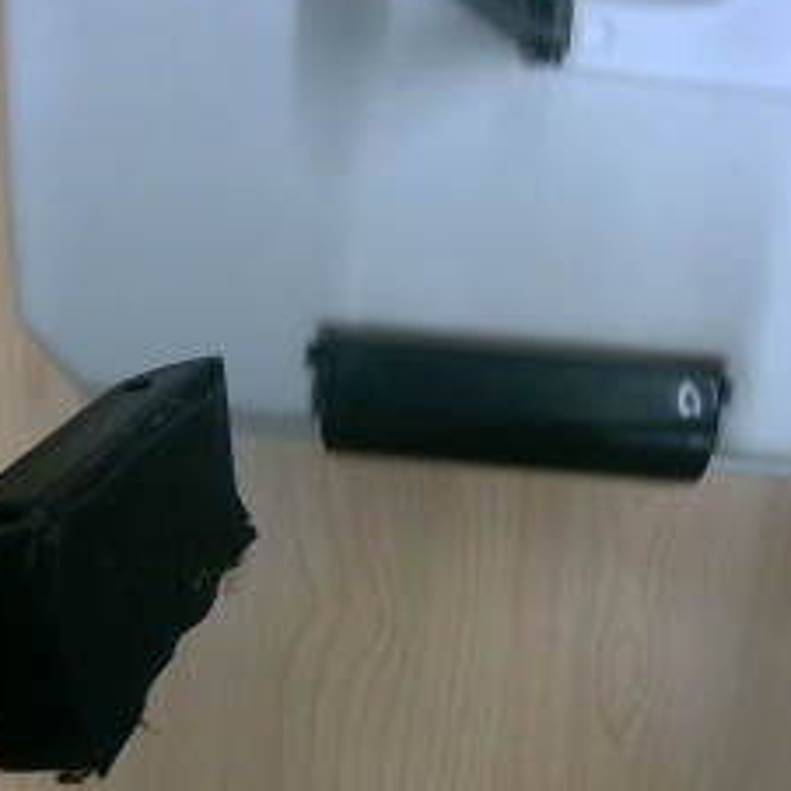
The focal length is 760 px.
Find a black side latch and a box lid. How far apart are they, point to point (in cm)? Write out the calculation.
Black side latch: pixel (512, 404), depth: about 12.7 cm
Box lid: pixel (281, 162), depth: about 12.3 cm
Difference in the image plane: about 5.4 cm
Depth difference = 12.7 - 12.3 = 0.4 cm
Straight-line distance = sqrt(difference in the image plane^2 + depth difference^2) = sqrt(5.4^2 + 0.4^2) = 5.4 cm
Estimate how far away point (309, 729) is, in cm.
30.2
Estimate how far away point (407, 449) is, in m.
0.131
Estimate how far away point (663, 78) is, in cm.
12.4
